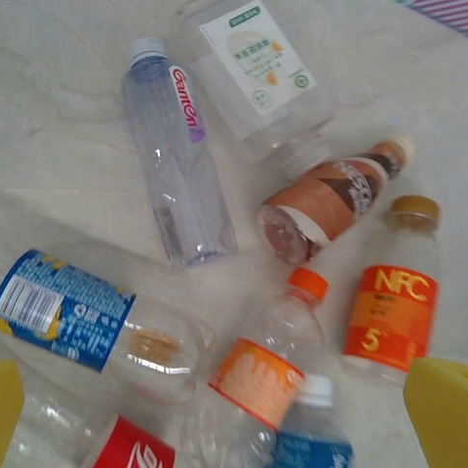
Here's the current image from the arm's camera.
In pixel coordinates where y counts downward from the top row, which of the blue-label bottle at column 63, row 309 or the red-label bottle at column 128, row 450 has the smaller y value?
the blue-label bottle
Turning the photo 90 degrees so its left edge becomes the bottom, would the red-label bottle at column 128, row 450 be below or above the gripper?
below
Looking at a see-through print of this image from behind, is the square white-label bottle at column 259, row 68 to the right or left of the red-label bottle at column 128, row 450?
left
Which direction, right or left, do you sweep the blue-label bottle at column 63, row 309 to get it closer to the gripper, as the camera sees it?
right
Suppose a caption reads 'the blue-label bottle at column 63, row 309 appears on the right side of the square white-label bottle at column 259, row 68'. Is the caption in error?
yes
